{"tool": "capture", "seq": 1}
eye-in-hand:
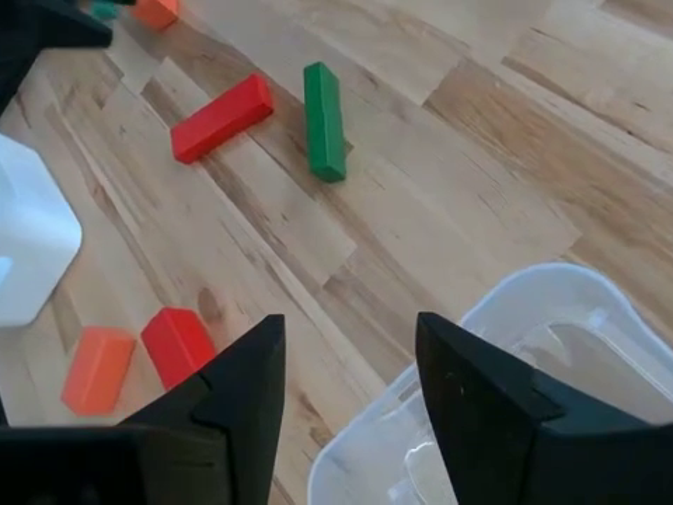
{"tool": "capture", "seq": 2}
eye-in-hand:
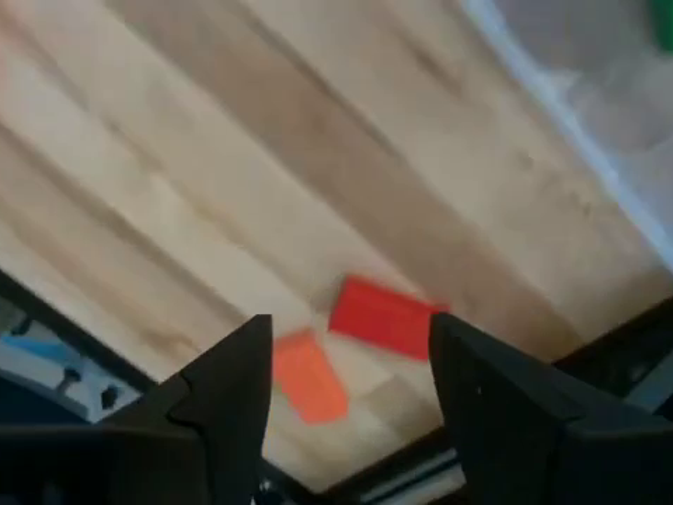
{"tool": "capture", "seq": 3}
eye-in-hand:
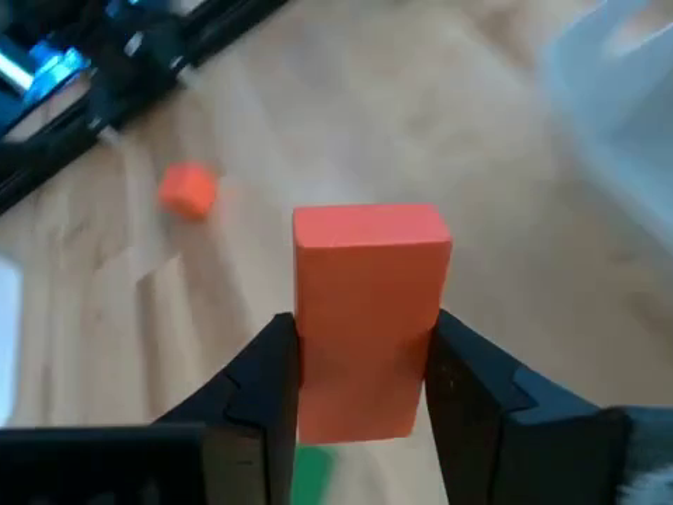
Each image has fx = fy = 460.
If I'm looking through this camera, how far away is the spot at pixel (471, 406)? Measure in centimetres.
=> 7.4 cm
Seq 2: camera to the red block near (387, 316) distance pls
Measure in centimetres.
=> 25.5 cm
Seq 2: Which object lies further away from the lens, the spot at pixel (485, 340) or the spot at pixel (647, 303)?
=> the spot at pixel (647, 303)
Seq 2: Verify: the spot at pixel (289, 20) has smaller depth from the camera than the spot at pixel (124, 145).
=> yes
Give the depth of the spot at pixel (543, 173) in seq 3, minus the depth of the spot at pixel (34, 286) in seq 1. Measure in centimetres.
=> -14.5 cm
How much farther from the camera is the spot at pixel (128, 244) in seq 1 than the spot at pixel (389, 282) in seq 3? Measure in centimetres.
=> 29.5 cm
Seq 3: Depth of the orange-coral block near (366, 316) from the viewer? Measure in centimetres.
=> 9.6 cm
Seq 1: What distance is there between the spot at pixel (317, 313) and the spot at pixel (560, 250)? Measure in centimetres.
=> 14.4 cm
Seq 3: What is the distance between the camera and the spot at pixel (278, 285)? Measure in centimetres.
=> 29.5 cm
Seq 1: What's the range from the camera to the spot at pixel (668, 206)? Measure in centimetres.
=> 22.2 cm
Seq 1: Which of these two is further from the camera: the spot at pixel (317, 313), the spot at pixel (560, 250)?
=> the spot at pixel (317, 313)
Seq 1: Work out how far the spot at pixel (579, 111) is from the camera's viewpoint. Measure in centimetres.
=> 24.8 cm
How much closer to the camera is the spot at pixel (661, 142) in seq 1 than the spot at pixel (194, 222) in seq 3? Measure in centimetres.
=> 12.9 cm
